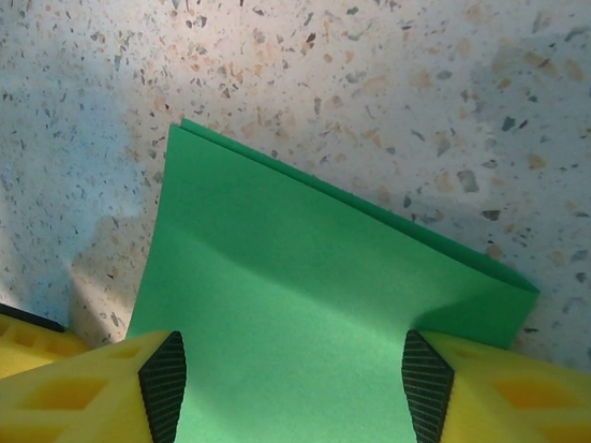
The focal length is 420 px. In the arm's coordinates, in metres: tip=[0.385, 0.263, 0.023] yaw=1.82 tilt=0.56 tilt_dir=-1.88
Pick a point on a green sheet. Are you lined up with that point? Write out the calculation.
Green sheet: pixel (292, 283)
Going straight down, the gripper lands at: (315, 330)
Gap right in the image ≈ -0.007 m
Gap up in the image ≈ 0.011 m
Image right, in the arm's axes = (cos(yaw), sin(yaw)) = (cos(1.82), sin(1.82)) = (-0.247, 0.969)
Image up, in the arm's axes = (-sin(yaw), cos(yaw)) = (-0.969, -0.247)
Move = gap right × image right + gap up × image up = -0.007 × (-0.247, 0.969) + 0.011 × (-0.969, -0.247) = (-0.009, -0.009) m
New position = tip + move = (0.385, 0.263) + (-0.009, -0.009) = (0.376, 0.254) m
Distance to move = √((-0.009)² + (-0.009)²) = 0.013 m
Lined up (within 0.02 m)? 0.013 < 0.02, so yes
